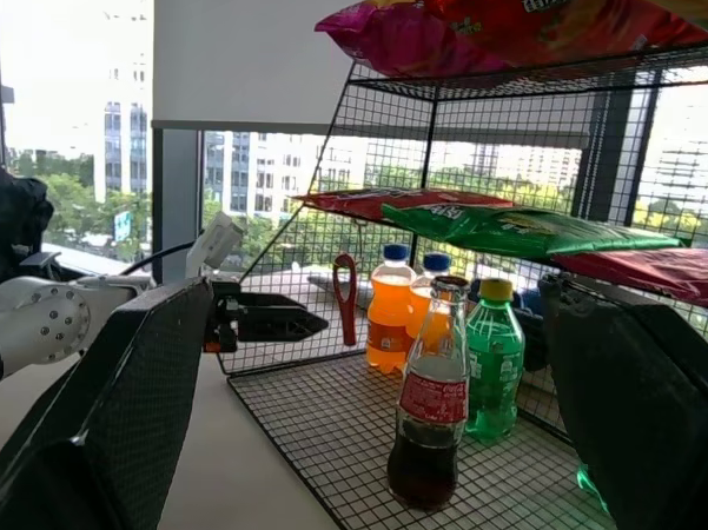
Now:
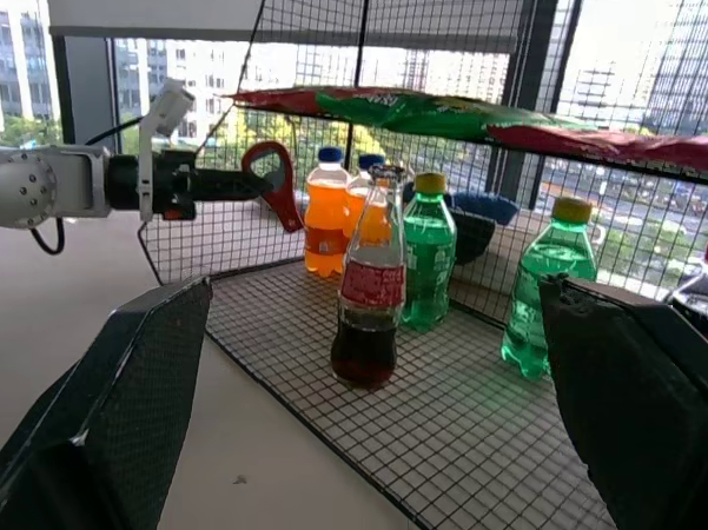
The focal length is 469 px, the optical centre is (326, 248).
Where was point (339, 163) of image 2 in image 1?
[404, 260]
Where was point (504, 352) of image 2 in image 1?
[580, 479]
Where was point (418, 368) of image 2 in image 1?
[482, 489]
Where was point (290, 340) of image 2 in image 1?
[346, 445]
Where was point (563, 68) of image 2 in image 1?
[641, 160]
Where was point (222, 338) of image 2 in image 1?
[278, 437]
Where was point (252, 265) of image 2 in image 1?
[314, 357]
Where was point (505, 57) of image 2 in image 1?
[578, 150]
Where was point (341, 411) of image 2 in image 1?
out of view
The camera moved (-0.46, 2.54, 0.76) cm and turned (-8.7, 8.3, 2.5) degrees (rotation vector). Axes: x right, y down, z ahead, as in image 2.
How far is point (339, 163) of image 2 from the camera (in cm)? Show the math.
In image 1: (404, 260)
Lens distortion: small
Corrected for the turn = (404, 260) rotated by (8.7, -8.3, -2.5) degrees = (334, 187)
Parallax in y = 187 - 163 = 24 px
Pixels from centre = 187 - 248 = -61 px
Depth = (focal length * move down - pixels from centre * move ahead) / parallax = (469 * 2.54 - (-61) * 0.76) / 24 = (1191.26 - (-46.36)) / 24 = 1237.62 / 24 = 51.6 cm
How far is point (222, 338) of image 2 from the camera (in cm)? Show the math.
In image 1: (278, 437)
Lens distortion: small
Corrected for the turn = (278, 437) rotated by (8.7, -8.3, -2.5) degrees = (218, 365)
Parallax in y = 365 - 338 = 27 px
Pixels from centre = 365 - 248 = 117 px
Depth = (focal length * move down - pixels from centre * move ahead) / parallax = (469 * 2.54 - 117 * 0.76) / 27 = (1191.26 - 88.92) / 27 = 1102.34 / 27 = 40.8 cm
